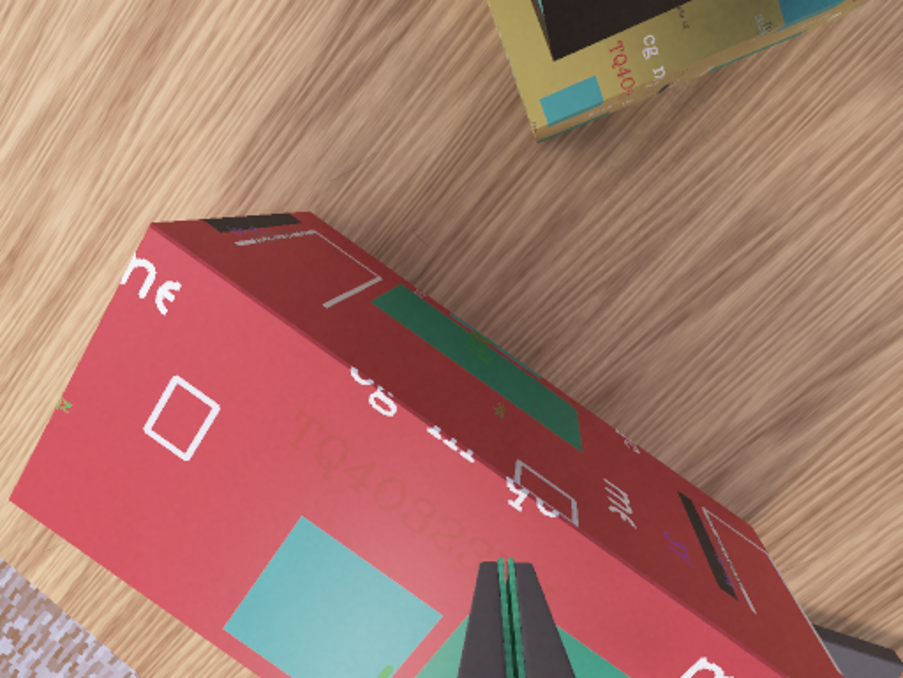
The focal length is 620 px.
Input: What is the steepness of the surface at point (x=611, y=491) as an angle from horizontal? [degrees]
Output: 90 deg
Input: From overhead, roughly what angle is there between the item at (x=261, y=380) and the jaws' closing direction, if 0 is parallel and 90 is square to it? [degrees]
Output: 34 deg
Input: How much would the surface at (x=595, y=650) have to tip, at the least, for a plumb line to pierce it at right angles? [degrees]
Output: 0 deg
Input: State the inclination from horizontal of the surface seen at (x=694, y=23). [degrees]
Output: 0 deg
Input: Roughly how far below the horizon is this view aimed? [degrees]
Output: 74 deg
